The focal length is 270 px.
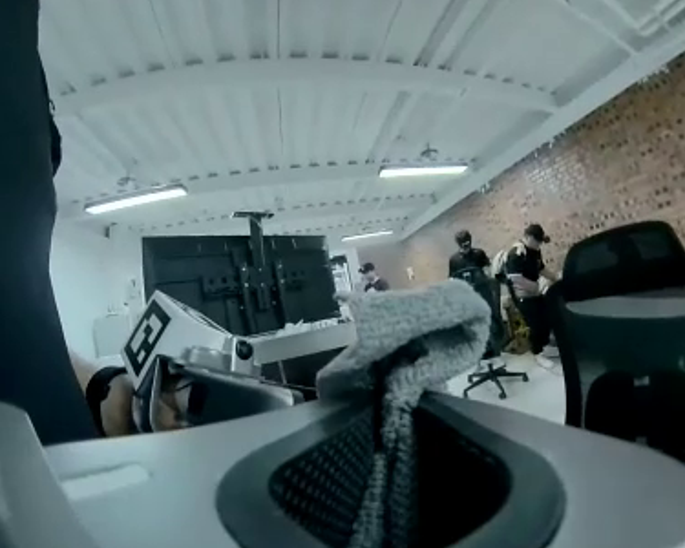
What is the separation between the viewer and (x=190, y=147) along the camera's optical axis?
8.553 ft

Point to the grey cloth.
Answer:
[404,322]

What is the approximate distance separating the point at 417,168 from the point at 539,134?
61.63 inches

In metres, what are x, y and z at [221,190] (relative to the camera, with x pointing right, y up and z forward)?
(-1.553, 1.023, 3.395)

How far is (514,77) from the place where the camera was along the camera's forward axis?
196.3cm

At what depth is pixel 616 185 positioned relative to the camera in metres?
1.73

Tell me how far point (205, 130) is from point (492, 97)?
2770 millimetres

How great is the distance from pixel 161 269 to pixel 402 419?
1.72 meters

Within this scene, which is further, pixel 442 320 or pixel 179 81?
pixel 179 81

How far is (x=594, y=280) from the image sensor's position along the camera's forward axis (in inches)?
21.23

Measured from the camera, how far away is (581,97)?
1815 mm

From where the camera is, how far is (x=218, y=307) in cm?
157.6

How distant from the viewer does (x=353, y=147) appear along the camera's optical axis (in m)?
3.14

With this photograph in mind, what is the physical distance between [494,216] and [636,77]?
2.54 metres

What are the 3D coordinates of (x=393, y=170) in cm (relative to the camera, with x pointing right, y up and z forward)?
(55.1, 116.6, 294.2)

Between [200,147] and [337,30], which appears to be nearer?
[337,30]

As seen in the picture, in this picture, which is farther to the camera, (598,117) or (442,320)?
(598,117)

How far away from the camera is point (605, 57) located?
55.12 inches
